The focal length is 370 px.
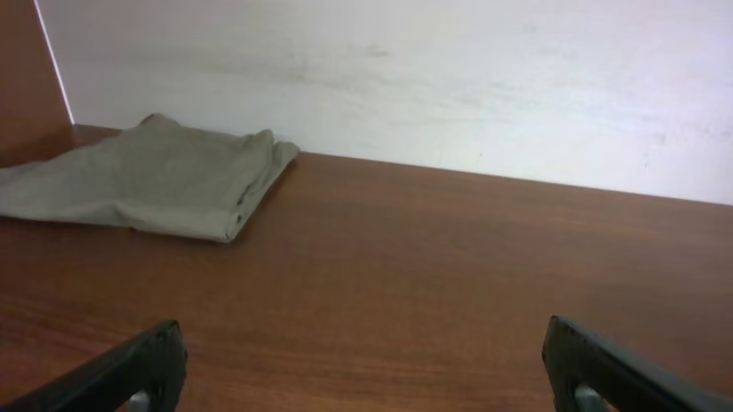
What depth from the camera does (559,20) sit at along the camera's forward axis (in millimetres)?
511

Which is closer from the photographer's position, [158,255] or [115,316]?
[115,316]

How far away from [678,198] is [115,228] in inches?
32.60

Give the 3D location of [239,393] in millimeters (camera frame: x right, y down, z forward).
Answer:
(-89, 129, 255)

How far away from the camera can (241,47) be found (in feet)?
1.872

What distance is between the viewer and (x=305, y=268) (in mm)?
377

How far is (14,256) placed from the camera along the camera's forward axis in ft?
1.147

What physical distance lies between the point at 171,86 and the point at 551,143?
62.8 centimetres

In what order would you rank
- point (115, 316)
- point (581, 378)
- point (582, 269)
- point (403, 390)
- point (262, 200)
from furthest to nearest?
point (262, 200)
point (582, 269)
point (115, 316)
point (403, 390)
point (581, 378)

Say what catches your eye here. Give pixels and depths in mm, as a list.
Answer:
- white wall [458,79]: 562 mm

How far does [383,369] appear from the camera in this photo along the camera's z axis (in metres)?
0.284

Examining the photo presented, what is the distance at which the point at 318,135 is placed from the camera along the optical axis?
24.71 inches

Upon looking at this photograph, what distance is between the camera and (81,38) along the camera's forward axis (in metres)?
0.587

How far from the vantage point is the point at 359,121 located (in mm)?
608

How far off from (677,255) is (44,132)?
3.119ft

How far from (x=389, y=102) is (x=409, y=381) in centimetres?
43.1

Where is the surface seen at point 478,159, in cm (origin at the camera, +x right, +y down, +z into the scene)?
(18.3, -7.9, 62.0)
